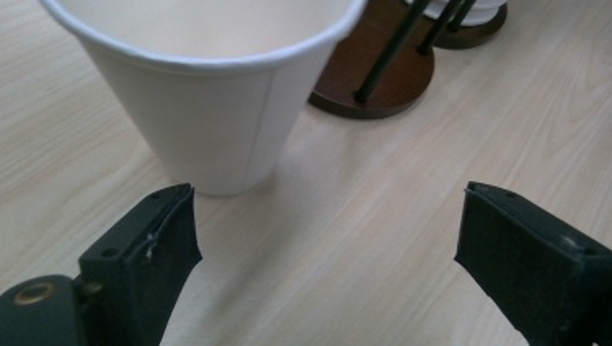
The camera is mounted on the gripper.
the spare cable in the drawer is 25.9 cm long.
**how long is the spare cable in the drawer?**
the spare cable is 25.9 cm long.

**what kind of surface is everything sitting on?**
a light wood-grain surface

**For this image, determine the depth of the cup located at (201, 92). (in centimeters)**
Approx. 9.2 cm

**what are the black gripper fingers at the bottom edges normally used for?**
they're used for gripping and picking things up.

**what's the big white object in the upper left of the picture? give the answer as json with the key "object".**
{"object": "paper cup"}

